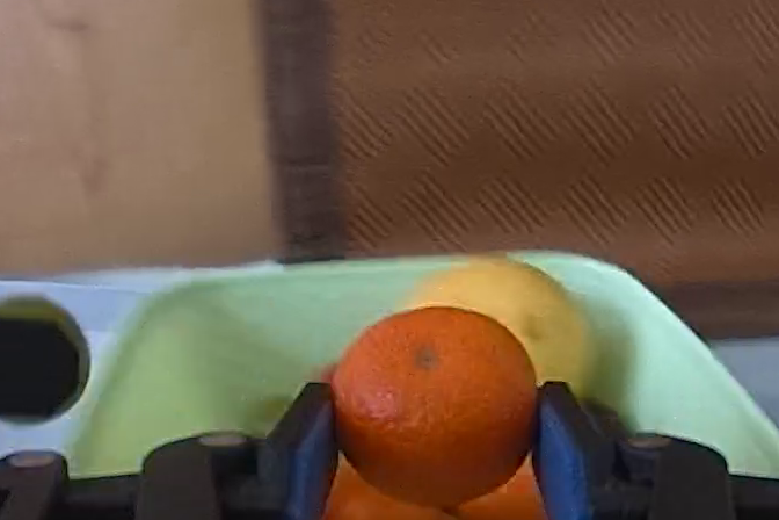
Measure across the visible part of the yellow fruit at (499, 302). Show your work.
Real size ≈ 5.4 cm
Edge pixels: (443, 271), (592, 356)
Apparent size = √((592 − 443)² + (356 − 271)²) = 172 px
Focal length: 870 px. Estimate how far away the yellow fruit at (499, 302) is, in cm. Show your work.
Depth = focal length × real size ÷ apparent size = 870 × 5.4 ÷ 172 = 27.3 cm
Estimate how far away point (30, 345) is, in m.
0.11
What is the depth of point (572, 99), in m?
0.41
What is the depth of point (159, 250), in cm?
45.6
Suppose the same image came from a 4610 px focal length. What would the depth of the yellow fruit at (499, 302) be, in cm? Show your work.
Depth = focal length × real size ÷ apparent size = 4610 × 5.4 ÷ 172 = 144.7 cm
